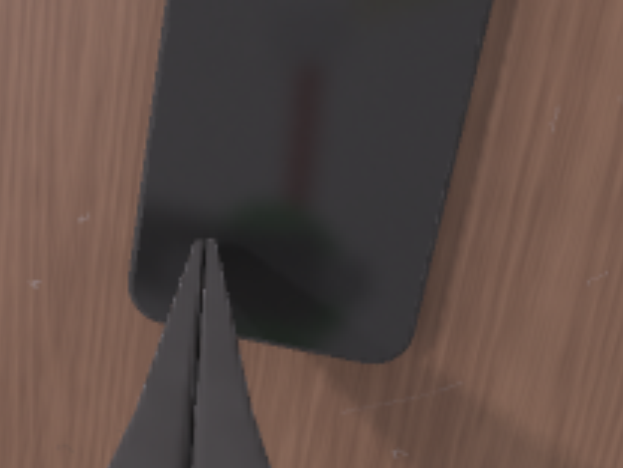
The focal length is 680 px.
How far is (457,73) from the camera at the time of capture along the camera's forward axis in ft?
0.541

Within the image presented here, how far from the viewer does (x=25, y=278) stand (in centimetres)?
18.7

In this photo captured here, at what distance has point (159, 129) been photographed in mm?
168

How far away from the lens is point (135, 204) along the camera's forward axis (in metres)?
0.181

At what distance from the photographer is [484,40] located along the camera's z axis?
0.560 feet
